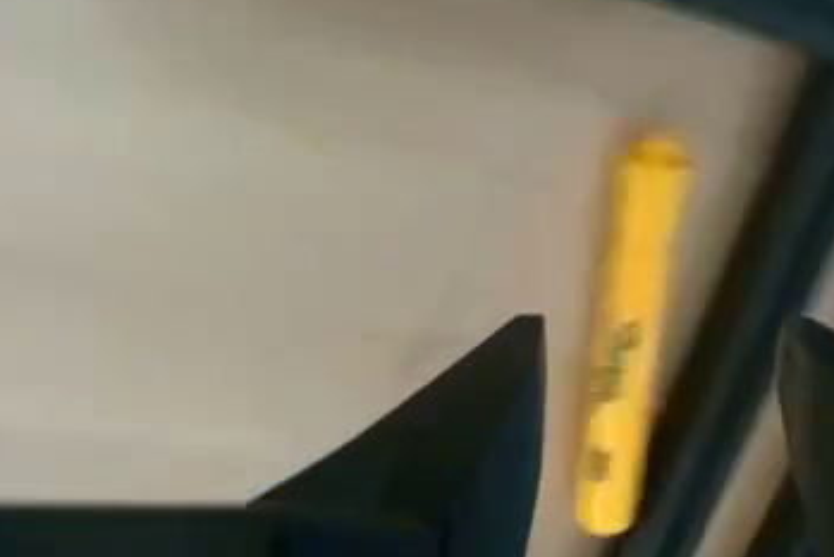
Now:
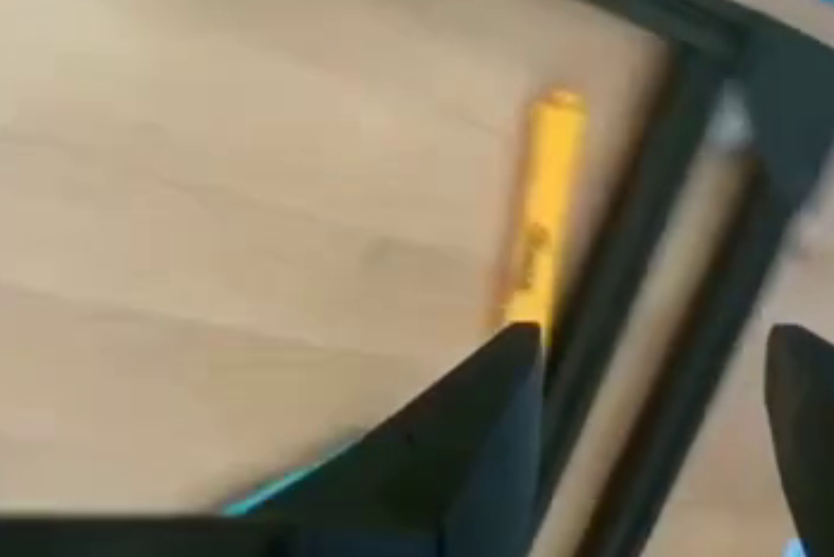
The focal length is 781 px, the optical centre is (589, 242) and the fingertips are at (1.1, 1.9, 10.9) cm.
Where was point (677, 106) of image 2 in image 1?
[817, 141]
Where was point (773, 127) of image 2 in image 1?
out of view
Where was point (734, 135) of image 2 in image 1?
out of view
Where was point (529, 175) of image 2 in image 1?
[613, 251]
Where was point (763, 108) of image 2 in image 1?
out of view
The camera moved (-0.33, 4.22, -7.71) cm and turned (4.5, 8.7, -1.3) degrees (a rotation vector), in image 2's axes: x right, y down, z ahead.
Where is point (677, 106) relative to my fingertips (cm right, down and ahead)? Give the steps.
Match in image 1: (817, 141)
Lens distortion: small
Corrected for the turn = (817, 141) rotated by (-4.5, -8.7, 1.3) degrees = (693, 209)
Parallax in y = 209 − 106 = 103 px
Pixels from centre = 209 − 242 = -33 px
Depth = (focal length × move down − pixels from centre × move ahead) ÷ parallax = (781 × 4.22 − (-33) × (-7.71)) ÷ 103 = (3295.82 − 254.43) ÷ 103 = 3041.39 ÷ 103 = 29.5 cm
Right of the camera = (x − centre x) × depth ÷ focal length = (677 − 589) × 29.5 ÷ 781 = 3.3 cm
Down from the camera = (y − centre y) × depth ÷ focal length = (106 − 242) × 29.5 ÷ 781 = -5.1 cm
From the fingertips = (right, down, depth) − fingertips = (3.3, -5.1, 29.5) − (1.1, 1.9, 10.9) = (2.2, -7.0, 18.6) cm
Between the fingers? no
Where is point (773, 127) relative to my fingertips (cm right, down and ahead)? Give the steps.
Match in image 1: out of view, so can't triangulate
Estimated depth ≈ 29.5 cm
Right of the camera = (x − centre x) × depth ÷ focal length = (773 − 589) × 29.5 ÷ 781 = 7.0 cm
Down from the camera = (y − centre y) × depth ÷ focal length = (127 − 242) × 29.5 ÷ 781 = -4.3 cm
From the fingertips = (right, down, depth) − fingertips = (7.0, -4.3, 29.5) − (1.1, 1.9, 10.9) = (5.9, -6.2, 18.6) cm
Between the fingers? no
